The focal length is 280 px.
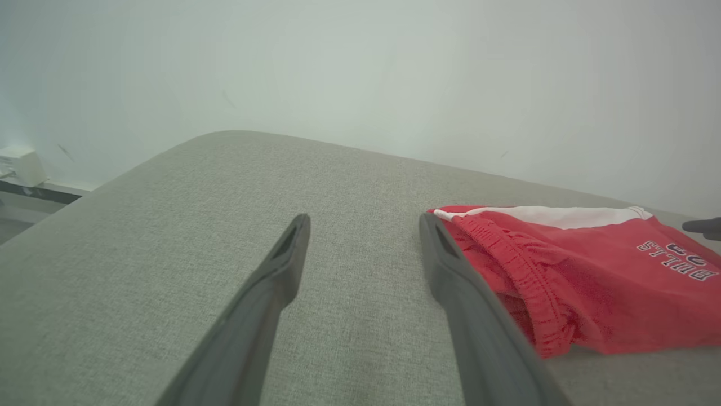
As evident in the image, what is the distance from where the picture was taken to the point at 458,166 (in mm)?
582

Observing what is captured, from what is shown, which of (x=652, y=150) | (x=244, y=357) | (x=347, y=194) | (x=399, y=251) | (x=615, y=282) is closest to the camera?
(x=244, y=357)

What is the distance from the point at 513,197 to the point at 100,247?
1.491 ft

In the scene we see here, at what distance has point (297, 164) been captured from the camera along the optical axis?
0.370 m

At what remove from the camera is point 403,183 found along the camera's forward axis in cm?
35.2

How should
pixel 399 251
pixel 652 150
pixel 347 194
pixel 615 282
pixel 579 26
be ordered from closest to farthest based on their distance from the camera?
pixel 615 282 → pixel 399 251 → pixel 347 194 → pixel 579 26 → pixel 652 150

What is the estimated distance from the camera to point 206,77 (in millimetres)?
537

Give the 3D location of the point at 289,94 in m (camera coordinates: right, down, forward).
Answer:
(-0.140, -0.239, 0.539)

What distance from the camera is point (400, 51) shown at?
482 mm

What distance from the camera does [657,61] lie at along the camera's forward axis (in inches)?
17.26

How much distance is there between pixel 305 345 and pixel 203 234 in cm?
14.0

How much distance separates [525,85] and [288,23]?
441 mm

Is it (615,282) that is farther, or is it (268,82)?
(268,82)

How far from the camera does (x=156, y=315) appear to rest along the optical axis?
182 mm

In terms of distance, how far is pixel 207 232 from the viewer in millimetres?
244

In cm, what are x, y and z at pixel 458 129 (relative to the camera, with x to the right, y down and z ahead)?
(19.5, -16.9, 54.2)

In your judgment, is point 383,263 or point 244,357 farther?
point 383,263

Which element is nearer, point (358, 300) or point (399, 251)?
point (358, 300)

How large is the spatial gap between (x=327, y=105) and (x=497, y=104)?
32.6cm

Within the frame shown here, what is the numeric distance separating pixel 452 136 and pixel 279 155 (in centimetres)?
34.9

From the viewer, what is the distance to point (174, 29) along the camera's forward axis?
49.7cm

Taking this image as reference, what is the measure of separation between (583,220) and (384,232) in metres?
0.222

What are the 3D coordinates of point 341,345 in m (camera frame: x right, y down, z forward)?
(-0.013, 0.087, 0.180)
